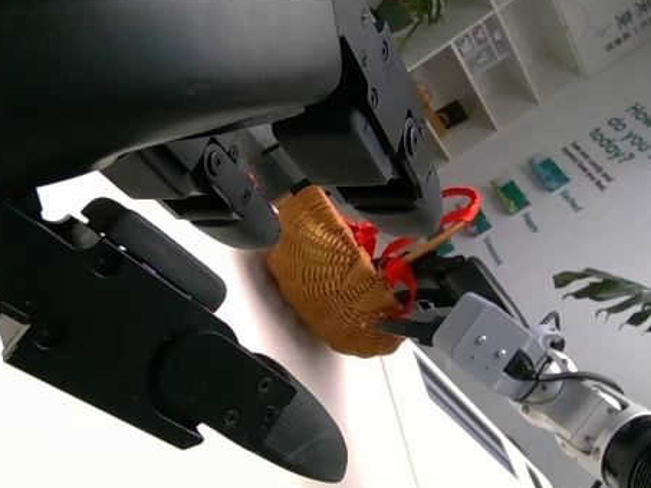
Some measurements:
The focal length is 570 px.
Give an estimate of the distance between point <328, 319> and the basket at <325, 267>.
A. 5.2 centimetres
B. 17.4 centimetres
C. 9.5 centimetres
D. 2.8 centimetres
A.

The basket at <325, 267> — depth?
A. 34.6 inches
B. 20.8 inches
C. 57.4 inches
B.

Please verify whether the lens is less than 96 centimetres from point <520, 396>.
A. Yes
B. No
A.

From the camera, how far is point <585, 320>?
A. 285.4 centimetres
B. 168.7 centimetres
A.

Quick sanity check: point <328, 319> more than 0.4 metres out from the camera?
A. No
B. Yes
B.

